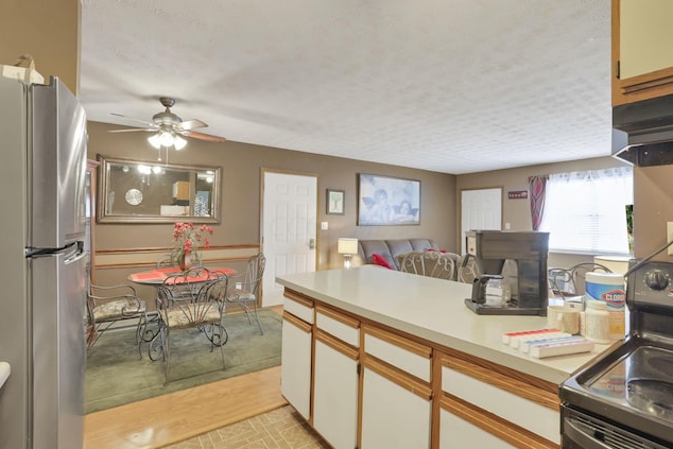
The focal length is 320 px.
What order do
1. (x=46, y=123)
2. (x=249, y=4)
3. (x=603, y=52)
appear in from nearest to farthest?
(x=46, y=123)
(x=249, y=4)
(x=603, y=52)

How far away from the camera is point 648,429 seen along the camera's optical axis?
0.67 meters

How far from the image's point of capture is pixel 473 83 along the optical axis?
2.59 metres

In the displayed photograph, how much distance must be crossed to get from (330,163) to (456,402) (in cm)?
483

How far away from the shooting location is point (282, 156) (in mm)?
5140

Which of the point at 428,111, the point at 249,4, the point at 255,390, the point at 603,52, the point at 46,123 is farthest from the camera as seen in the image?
the point at 428,111

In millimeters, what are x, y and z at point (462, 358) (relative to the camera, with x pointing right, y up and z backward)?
(450, -479, -1156)

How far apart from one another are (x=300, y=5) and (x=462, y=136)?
10.0 feet

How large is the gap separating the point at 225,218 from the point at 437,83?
3.33 m

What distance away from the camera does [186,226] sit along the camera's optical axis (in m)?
3.56

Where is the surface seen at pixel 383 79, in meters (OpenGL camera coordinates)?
(0.37, 1.14, -2.54)

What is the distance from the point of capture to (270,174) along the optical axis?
5002mm

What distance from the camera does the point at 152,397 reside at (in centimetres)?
241

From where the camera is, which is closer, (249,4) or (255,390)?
(249,4)

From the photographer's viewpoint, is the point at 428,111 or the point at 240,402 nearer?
the point at 240,402

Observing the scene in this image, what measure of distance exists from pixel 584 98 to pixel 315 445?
346cm

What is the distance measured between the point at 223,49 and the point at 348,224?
4.07m

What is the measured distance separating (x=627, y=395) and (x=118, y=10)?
2.62 metres

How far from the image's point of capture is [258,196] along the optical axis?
4.91 metres

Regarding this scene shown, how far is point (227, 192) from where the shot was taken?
465 centimetres

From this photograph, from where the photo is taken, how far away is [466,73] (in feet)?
7.96

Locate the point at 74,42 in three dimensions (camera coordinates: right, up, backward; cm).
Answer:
(-126, 88, -157)
